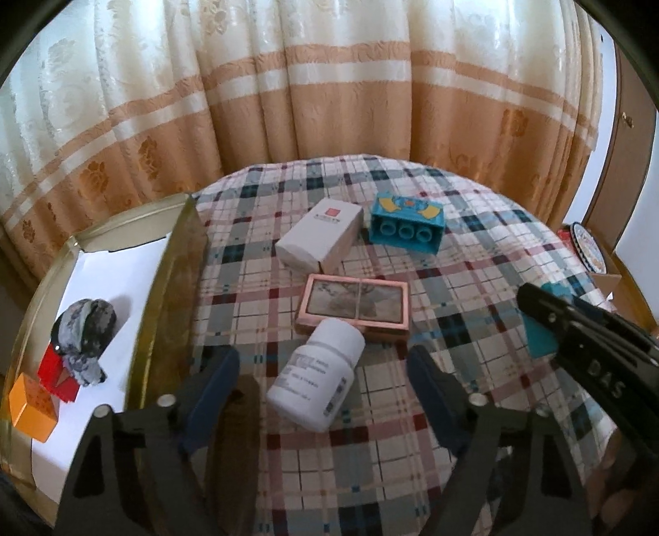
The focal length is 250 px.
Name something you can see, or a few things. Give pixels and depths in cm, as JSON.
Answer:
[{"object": "gold tray", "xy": [164, 297], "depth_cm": 13.2}]

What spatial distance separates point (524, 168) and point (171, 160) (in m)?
0.81

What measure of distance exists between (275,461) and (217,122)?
453mm

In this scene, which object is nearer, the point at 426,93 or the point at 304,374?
the point at 304,374

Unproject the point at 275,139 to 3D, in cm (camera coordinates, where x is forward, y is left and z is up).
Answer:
(35.7, 7.6, 23.1)

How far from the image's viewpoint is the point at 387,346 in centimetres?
15.5

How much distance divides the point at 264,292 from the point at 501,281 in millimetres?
201

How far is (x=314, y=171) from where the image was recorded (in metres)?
0.31

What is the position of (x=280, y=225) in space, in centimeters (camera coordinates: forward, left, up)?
(24.8, 4.2, 5.7)

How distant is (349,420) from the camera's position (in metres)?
0.13

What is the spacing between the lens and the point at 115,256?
218mm

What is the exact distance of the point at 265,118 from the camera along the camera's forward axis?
0.33 meters

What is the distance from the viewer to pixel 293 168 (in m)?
0.32

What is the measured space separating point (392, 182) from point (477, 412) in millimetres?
277

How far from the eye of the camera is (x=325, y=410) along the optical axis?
0.10 metres

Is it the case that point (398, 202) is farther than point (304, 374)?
Yes

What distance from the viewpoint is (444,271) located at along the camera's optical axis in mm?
192

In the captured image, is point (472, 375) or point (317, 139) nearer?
point (472, 375)
